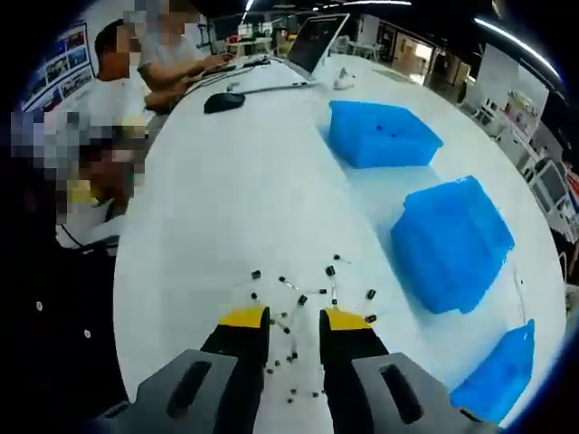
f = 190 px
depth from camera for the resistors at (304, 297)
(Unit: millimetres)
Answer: around 153 millimetres
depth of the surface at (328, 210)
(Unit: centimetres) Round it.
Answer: around 21 centimetres
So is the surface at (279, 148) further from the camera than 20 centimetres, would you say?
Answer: yes
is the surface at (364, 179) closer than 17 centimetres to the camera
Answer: no
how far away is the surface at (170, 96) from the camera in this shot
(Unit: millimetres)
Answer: around 675 millimetres
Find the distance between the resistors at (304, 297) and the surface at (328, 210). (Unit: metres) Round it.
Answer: around 0.10 metres
